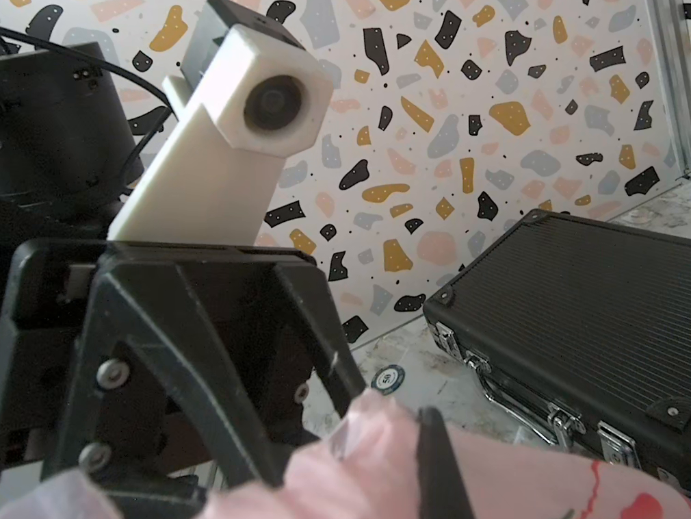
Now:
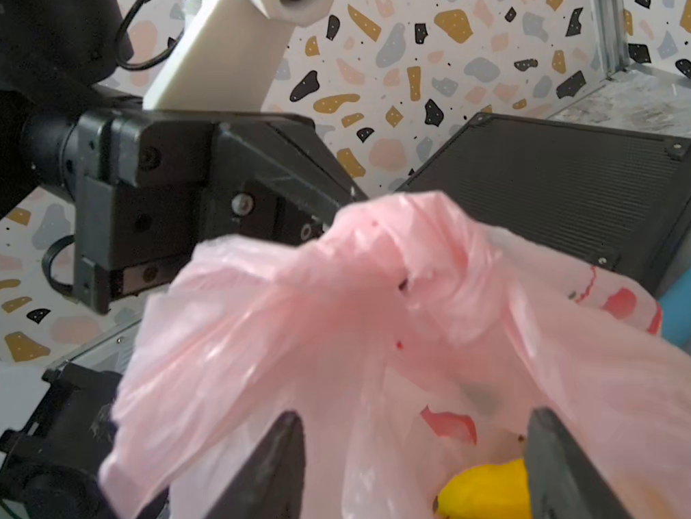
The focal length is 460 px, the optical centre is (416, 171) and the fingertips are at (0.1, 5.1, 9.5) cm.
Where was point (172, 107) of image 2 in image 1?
[133, 238]
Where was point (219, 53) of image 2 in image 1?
[187, 183]
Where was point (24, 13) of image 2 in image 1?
[22, 146]
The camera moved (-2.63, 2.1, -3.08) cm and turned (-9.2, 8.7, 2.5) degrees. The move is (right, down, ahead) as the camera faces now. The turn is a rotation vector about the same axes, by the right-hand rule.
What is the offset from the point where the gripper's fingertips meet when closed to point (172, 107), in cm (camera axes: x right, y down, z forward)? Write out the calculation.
In image 1: (133, 238)
Lens distortion: small
With the camera's turn undone = (133, 238) rotated by (9.2, -8.7, -2.5) degrees = (33, 182)
Disparity in x = 33 − 172 = -139 px
Pixels from centre = 33 − 416 = -383 px
Depth = (focal length × move right − pixels from centre × move ahead) / disparity = (460 × (-2.63) − (-383) × (-3.08)) / (-139) = (-1209.8 − 1179.64) / (-139) = -2389.44 / (-139) = 17.2 cm
Right of the camera = (x − centre x) × depth / focal length = (172 − 416) × 17.2 / 460 = -9.1 cm
Down from the camera = (y − centre y) × depth / focal length = (107 − 171) × 17.2 / 460 = -2.4 cm
From the fingertips = (right, down, depth) − fingertips = (-9.1, -2.4, 17.2) − (0.1, 5.1, 9.5) = (-9.2, -7.5, 7.7) cm
Between the fingers? no
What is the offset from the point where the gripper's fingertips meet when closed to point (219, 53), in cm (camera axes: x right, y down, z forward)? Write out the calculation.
In image 1: (187, 183)
Lens distortion: small
With the camera's turn undone = (187, 183) rotated by (9.2, -8.7, -2.5) degrees = (89, 119)
Disparity in x = 89 − 219 = -130 px
Pixels from centre = 89 − 416 = -327 px
Depth = (focal length × move right − pixels from centre × move ahead) / disparity = (460 × (-2.63) − (-327) × (-3.08)) / (-130) = (-1209.8 − 1007.16) / (-130) = -2216.96 / (-130) = 17.1 cm
Right of the camera ≈ -7.3 cm
Down from the camera ≈ -4.1 cm
From the fingertips = (right, down, depth) − fingertips = (-7.3, -4.1, 17.1) − (0.1, 5.1, 9.5) = (-7.4, -9.2, 7.6) cm
Between the fingers? no
